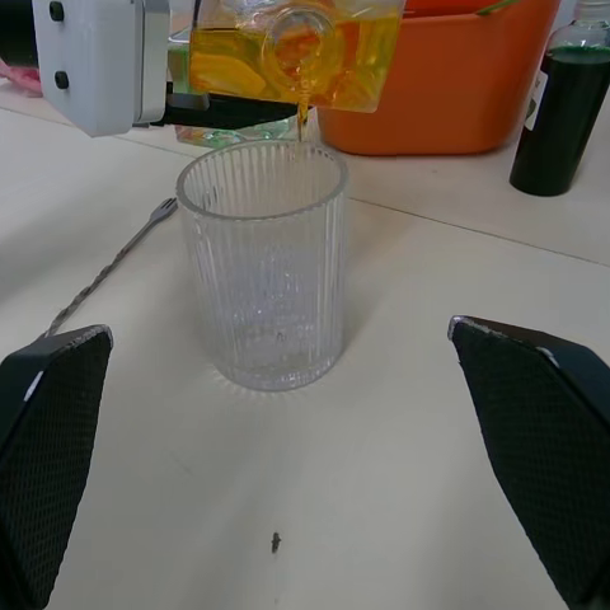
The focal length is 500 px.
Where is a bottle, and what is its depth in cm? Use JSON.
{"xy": [582, 54], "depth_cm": 28.0}
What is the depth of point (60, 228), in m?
0.363
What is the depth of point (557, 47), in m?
0.288
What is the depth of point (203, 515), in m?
0.191
